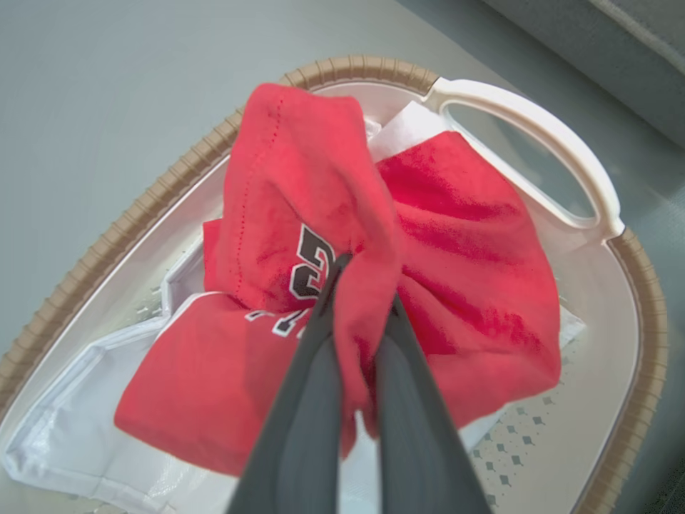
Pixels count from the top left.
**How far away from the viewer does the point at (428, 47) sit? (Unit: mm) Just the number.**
344

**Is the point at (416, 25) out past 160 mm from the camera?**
yes

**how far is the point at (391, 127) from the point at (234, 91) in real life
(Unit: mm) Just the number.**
213

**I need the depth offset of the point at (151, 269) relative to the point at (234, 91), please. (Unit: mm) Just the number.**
-152

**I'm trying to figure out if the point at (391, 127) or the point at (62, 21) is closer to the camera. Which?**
point at (391, 127)

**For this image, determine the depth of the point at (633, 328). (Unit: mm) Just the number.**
171

